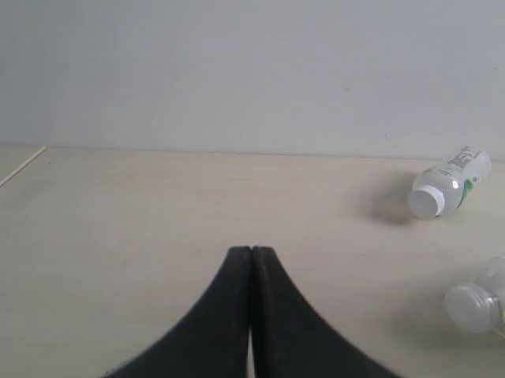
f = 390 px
What two moves in the plane perpendicular to the gripper's axis would put the TCP in line with the fruit-label bottle at pixel (473, 305)? Answer: Right: 0.184 metres and down: 0.148 metres
How much approach distance remains between the fingertips and the fruit-label bottle at pixel (473, 305)? Answer: 0.166 metres
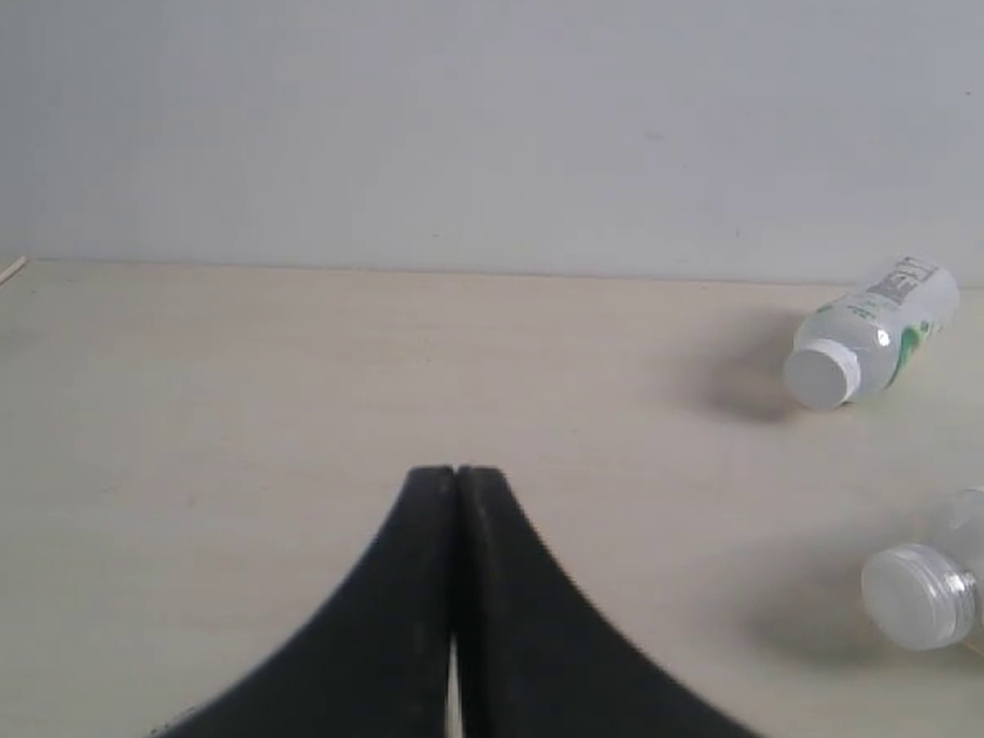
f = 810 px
What two moves in the plane perpendicular to the gripper's axis would put the TCP in line with the white cap at pixel (920, 596)? Answer: Right: 0.183 metres and down: 0.150 metres
How much approach distance remains between the fingertips and the white cap at pixel (920, 596)? Answer: 0.165 metres
